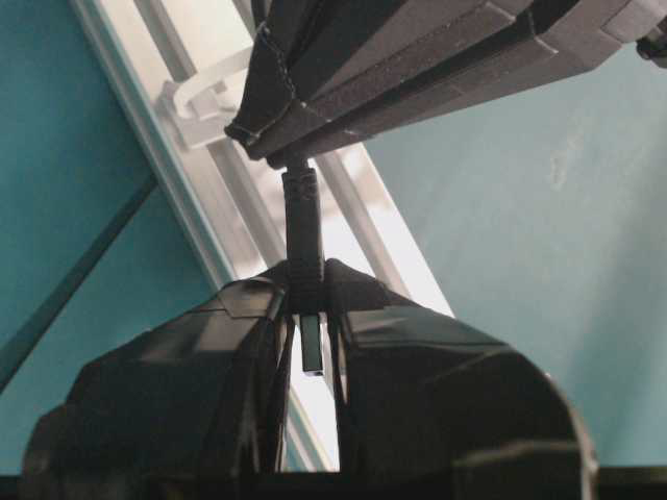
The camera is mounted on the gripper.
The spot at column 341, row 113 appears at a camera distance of 129 mm.
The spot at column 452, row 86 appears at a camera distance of 120 mm.
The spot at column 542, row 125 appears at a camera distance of 272 mm.
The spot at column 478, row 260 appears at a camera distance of 246 mm.
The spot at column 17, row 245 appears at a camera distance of 197 mm.
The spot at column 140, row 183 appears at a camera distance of 215 mm.
